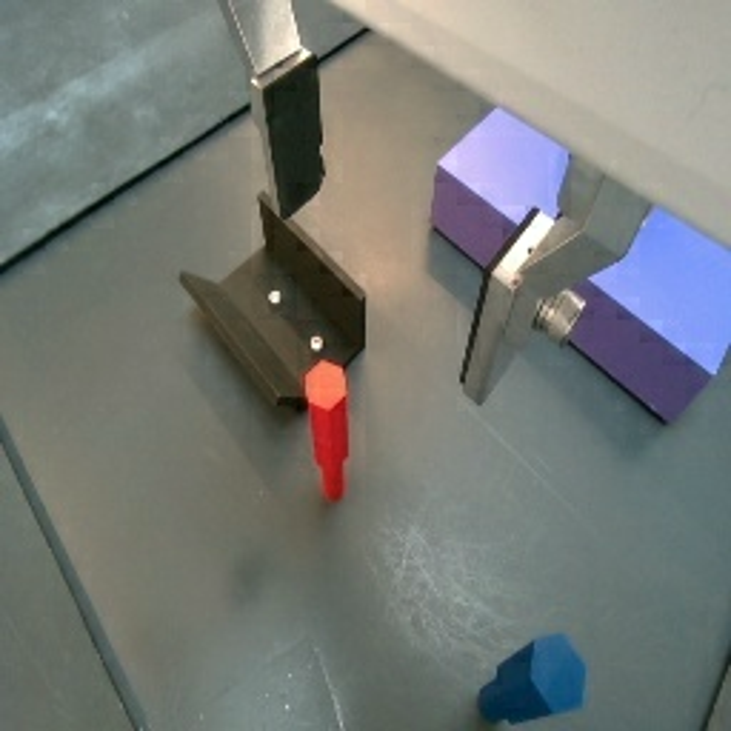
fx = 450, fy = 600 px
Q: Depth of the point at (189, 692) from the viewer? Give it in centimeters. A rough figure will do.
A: It's roughly 26 cm from the lens.
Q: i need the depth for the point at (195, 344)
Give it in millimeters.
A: Approximately 361 mm.
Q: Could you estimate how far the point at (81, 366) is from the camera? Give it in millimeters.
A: It's roughly 352 mm from the lens.
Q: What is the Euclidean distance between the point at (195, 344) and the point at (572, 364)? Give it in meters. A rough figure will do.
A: It's about 0.30 m.
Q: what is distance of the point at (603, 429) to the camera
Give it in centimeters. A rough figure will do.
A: About 33 cm.
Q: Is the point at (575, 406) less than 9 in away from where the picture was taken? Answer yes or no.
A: no
